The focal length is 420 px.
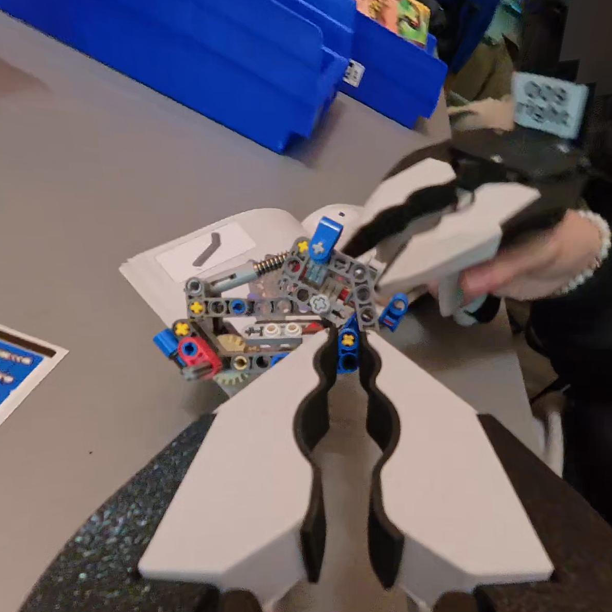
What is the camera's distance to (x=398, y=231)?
0.730 ft

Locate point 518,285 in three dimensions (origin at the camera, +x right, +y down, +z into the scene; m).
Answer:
(0.134, -0.011, 0.255)

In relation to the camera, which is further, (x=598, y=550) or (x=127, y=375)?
(x=127, y=375)

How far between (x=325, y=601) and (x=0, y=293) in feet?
0.645

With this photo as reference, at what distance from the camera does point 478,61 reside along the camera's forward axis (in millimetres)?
3429

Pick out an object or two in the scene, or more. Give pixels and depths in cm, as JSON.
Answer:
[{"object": "open instruction booklet", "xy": [208, 254], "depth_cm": 25.9}]

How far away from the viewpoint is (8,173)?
0.270 meters

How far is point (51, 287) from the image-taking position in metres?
0.221

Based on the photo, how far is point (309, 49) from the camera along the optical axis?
356 millimetres

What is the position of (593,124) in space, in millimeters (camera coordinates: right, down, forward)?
(710, -431, 1046)

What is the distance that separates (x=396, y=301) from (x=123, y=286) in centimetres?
14.7

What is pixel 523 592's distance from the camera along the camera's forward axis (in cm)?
5.2

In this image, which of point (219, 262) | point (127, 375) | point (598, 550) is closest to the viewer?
point (598, 550)

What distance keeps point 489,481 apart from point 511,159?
0.697ft

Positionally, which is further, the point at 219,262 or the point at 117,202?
the point at 117,202

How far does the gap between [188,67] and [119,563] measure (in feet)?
1.333

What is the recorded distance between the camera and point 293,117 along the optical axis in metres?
0.393

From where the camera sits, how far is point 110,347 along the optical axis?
0.673 ft
